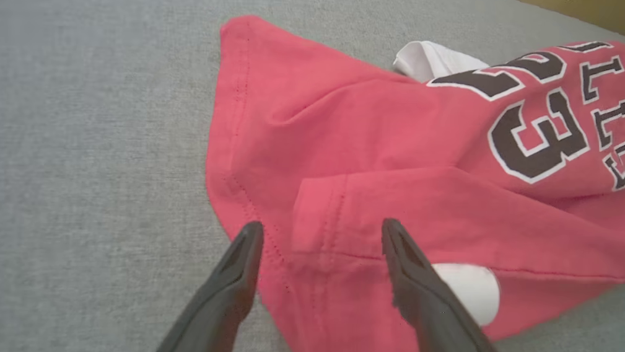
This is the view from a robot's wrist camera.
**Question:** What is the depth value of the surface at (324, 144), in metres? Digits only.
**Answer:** 0.144

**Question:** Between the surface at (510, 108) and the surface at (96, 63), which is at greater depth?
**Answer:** surface at (96, 63)

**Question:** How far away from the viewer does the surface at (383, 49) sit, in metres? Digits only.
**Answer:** 0.238

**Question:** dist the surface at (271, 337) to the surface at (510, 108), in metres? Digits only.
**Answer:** 0.158

